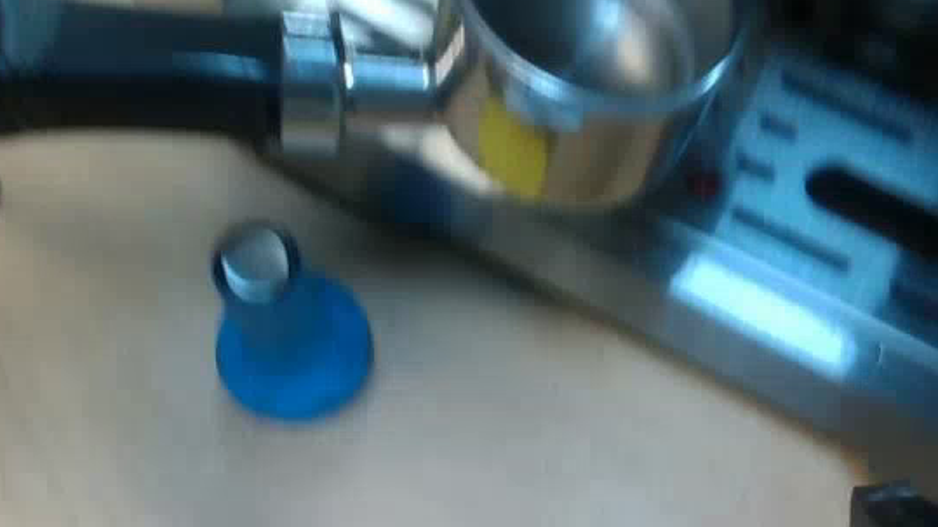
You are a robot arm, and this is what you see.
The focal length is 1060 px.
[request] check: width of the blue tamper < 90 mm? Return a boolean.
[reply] true
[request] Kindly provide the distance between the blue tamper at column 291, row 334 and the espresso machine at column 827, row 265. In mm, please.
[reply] 157 mm
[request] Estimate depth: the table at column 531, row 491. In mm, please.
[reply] 341 mm
